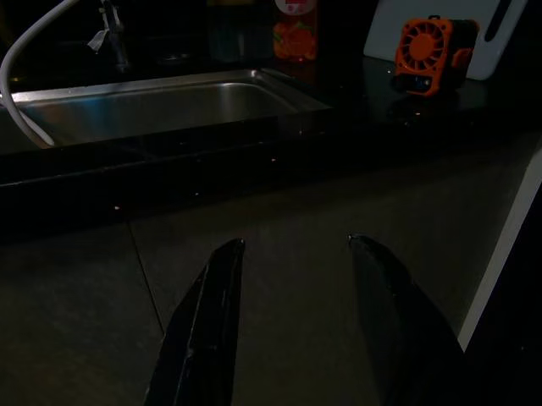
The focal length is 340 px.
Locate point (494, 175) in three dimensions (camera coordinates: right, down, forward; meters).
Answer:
(0.317, -0.029, 0.483)

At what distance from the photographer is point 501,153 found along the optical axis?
1.532ft

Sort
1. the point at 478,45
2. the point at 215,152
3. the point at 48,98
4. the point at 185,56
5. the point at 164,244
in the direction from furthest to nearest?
1. the point at 185,56
2. the point at 48,98
3. the point at 478,45
4. the point at 164,244
5. the point at 215,152

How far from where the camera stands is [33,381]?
38.9 centimetres

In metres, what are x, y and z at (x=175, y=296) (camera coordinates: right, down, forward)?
(-0.108, 0.115, 0.397)

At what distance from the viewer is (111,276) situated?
35.5cm

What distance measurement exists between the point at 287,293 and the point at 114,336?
213mm

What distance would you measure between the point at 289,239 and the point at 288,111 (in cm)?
21.6

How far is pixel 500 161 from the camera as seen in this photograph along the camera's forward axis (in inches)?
18.70

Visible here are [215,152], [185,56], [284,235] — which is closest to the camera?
[215,152]

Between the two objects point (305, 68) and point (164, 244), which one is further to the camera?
point (305, 68)

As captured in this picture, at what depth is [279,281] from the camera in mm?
441

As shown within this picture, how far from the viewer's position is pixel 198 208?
0.349 meters

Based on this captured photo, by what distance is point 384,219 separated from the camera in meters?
0.449

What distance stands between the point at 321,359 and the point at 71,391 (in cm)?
35.6

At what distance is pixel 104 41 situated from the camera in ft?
2.202

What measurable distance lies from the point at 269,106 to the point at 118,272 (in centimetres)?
37.4

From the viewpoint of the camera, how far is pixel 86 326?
37.5 centimetres

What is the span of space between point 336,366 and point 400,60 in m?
0.490

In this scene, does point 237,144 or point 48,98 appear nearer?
point 237,144

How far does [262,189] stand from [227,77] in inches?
17.50

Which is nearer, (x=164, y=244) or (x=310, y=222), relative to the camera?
(x=164, y=244)

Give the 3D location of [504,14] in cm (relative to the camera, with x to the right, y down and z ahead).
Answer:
(32.4, -24.9, 47.7)
